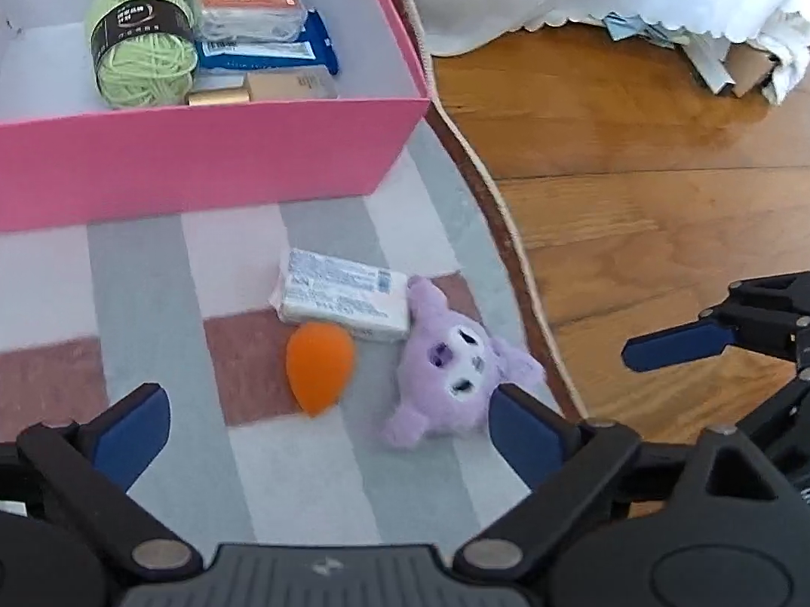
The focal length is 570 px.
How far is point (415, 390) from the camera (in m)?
0.313
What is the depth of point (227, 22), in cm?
39.7
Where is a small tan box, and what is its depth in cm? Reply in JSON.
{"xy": [291, 85], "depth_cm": 39.1}
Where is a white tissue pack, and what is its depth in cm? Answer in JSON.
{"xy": [345, 295], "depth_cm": 34.1}
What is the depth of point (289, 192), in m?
0.378
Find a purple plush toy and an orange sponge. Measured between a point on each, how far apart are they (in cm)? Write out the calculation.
Purple plush toy: at (450, 375), depth ≈ 31.4 cm
Orange sponge: at (318, 367), depth ≈ 30.7 cm
Gap in the image plane ≈ 7.6 cm
Depth gap = 31.4 - 30.7 = 0.7 cm
Straight-line distance = sqrt(gap in the image plane^2 + depth gap^2) = sqrt(7.6^2 + 0.7^2) = 7.6 cm
